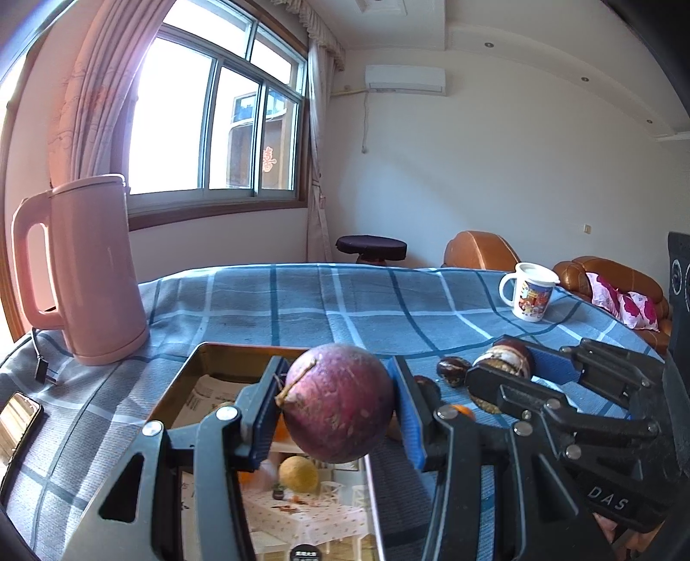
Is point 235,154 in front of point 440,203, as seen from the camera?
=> Yes
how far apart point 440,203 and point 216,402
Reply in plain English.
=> It's about 249.4 cm.
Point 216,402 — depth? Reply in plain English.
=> Depth: 21.1 cm.
